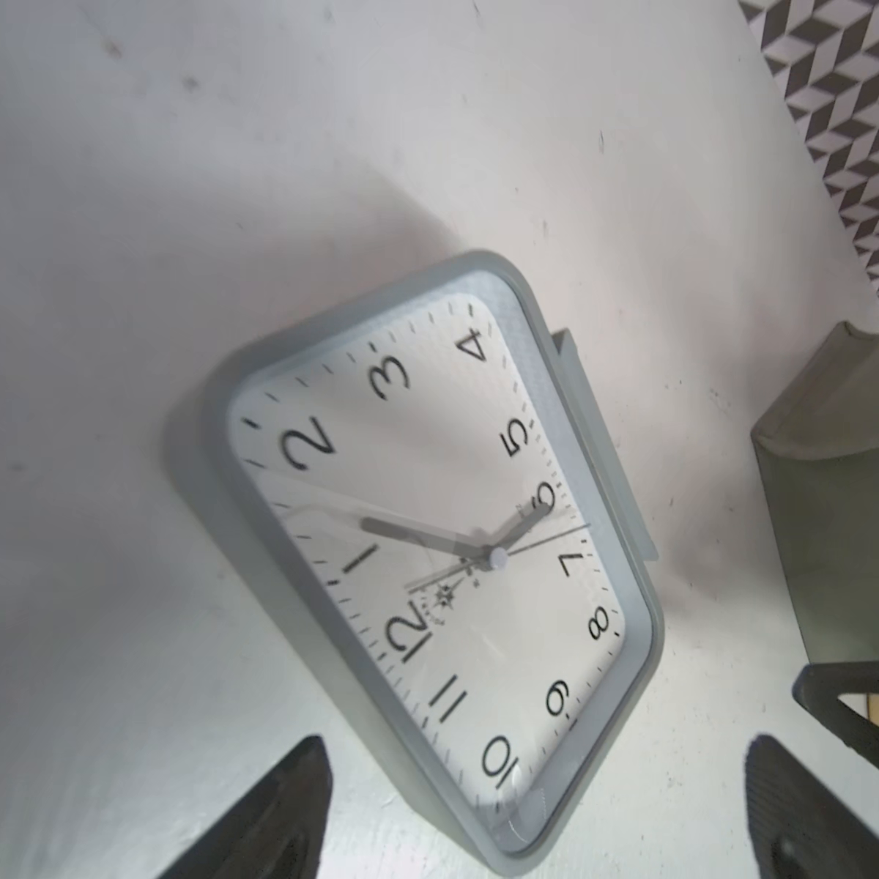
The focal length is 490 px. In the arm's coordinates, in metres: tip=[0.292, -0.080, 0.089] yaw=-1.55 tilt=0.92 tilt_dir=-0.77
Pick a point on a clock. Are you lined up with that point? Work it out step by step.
Clock: pixel (394, 462)
Going straight down, the gripper lands at: (381, 680)
Offset right in the picture ≈ 0.002 m
Offset up in the picture ≈ 0.054 m
Picture right, in the arm's axes = (cos(yaw), sin(yaw)) = (cos(-1.55), sin(-1.55)) = (0.021, -1.000)
Picture up, in the arm's axes = (-sin(yaw), cos(yaw)) = (1.000, 0.021)
Move = offset right × picture right + offset up × picture up = 0.002 × (0.021, -1.000) + 0.054 × (1.000, 0.021) = (0.054, -0.001) m
New position = tip + move = (0.292, -0.080) + (0.054, -0.001) = (0.346, -0.081) m
Length of the move = √(0.054² + (-0.001)²) = 0.054 m
Lined up (within 0.02 m)? 0.054 ≥ 0.02, so no
